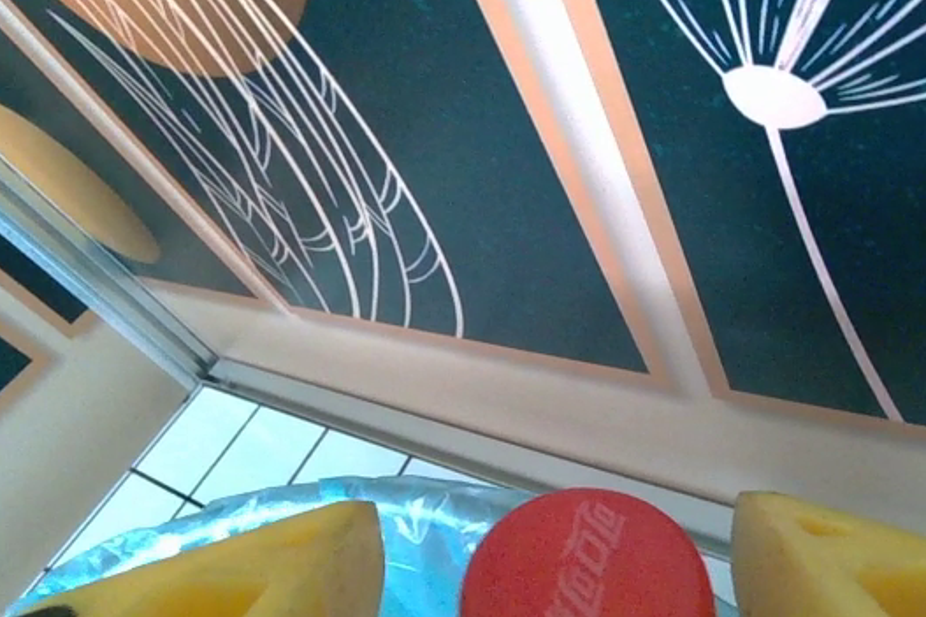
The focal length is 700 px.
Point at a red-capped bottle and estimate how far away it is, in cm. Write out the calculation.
Location: (584, 589)
Edges: (463, 589), (710, 589)
Apparent size = 710 - 463 = 247 px
True size ≈ 2.6 cm
Depth = focal length · true size / apparent size = 700 · 2.6 / 247 = 7.4 cm
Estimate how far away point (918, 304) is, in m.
0.238
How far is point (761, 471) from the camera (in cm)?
38.2
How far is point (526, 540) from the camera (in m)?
0.079
